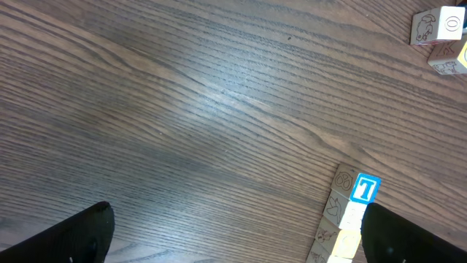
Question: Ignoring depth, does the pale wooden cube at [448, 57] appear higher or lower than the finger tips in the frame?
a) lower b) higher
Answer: b

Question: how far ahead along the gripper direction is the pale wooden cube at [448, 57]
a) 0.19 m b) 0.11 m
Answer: a

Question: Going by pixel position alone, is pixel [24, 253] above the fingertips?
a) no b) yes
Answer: a

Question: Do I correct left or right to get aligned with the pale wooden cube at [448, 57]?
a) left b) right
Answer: b

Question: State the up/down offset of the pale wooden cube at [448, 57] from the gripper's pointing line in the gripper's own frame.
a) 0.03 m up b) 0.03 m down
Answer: a

